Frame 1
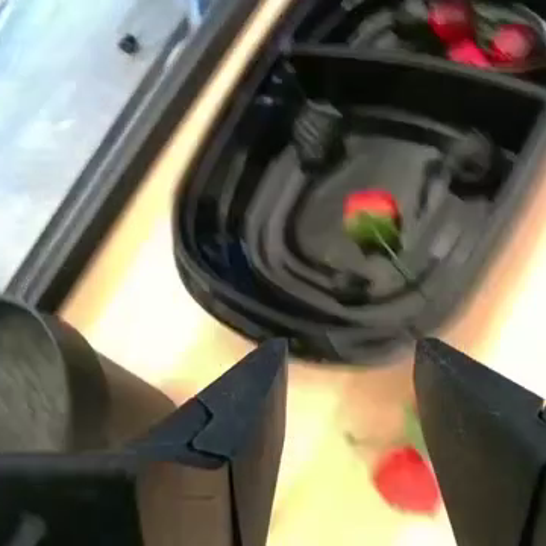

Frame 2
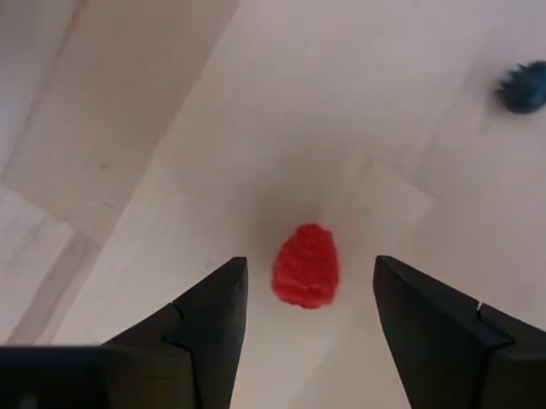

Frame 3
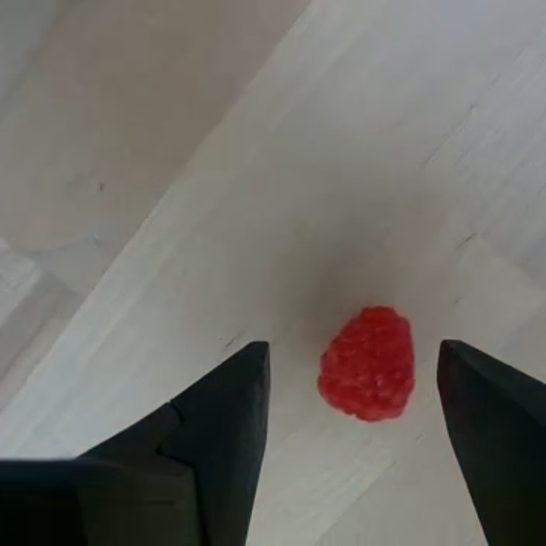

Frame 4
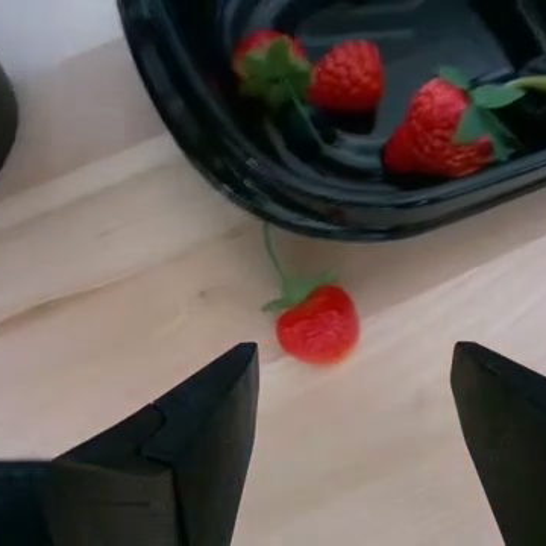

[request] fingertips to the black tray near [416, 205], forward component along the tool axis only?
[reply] 3.0 centimetres.
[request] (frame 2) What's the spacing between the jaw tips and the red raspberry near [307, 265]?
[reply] 1.2 centimetres.
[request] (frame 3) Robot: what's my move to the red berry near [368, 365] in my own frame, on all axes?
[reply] 0.7 centimetres right / 0.4 centimetres down / 0.6 centimetres forward.
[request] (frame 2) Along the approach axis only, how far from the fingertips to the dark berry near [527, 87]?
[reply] 2.6 centimetres.
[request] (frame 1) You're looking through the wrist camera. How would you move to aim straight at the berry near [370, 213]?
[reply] 2.3 centimetres right / 0.6 centimetres up.
